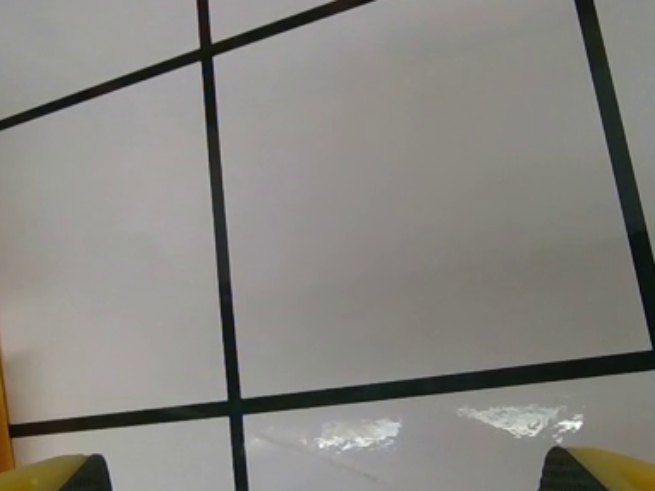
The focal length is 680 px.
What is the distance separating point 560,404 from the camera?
14.3 cm

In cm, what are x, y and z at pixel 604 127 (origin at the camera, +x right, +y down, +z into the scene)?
(6.0, -2.6, 14.8)

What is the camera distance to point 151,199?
0.634 ft

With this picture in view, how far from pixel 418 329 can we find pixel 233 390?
0.05 m

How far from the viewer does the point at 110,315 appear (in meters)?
0.19

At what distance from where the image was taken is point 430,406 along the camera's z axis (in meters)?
0.15

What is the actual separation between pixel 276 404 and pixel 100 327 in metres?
0.06

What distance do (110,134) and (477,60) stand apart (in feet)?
0.36

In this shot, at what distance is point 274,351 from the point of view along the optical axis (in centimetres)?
17.0

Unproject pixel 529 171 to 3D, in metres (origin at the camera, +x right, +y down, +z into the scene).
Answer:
(0.045, -0.017, 0.153)

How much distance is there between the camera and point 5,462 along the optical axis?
0.20 m

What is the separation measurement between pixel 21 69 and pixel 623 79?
0.19 metres

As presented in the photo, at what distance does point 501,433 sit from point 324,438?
4.2 cm

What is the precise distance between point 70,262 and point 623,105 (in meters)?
0.16

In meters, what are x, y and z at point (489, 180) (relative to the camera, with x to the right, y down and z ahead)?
(0.037, -0.015, 0.156)

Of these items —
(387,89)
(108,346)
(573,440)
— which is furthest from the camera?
(108,346)

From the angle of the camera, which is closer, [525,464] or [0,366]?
[525,464]

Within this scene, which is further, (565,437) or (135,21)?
(135,21)

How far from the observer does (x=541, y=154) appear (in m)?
0.15

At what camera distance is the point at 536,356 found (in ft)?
0.48

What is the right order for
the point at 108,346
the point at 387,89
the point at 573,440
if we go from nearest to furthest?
the point at 573,440 < the point at 387,89 < the point at 108,346

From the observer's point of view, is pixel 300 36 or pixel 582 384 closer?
pixel 582 384

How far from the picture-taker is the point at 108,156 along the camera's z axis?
202mm
